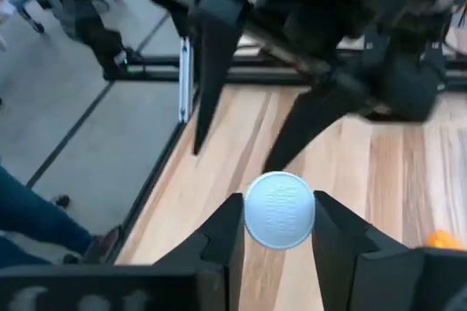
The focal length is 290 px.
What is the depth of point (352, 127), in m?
0.47
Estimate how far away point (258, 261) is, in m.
0.37
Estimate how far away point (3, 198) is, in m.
0.79
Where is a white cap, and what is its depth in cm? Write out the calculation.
Position in the image: (278, 197)
Endpoints: (280, 172), (280, 249)
Span in the image = 249 - 172 = 77 px
Physical span ≈ 2.8 cm
Distance = focal length × physical span / span in the image = 290 × 2.8 / 77 = 10.5 cm
